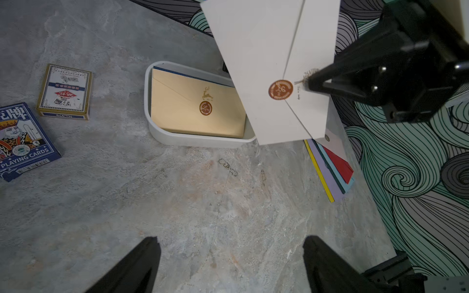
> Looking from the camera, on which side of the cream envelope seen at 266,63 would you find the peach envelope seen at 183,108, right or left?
Left.
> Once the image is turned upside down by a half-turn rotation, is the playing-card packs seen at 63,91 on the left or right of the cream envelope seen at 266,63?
Right.
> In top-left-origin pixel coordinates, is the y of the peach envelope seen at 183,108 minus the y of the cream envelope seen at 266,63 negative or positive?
Positive.
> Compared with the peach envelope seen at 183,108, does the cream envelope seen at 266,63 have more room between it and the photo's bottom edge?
Yes.
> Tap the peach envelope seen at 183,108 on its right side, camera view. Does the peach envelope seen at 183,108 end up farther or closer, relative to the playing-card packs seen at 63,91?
Closer.
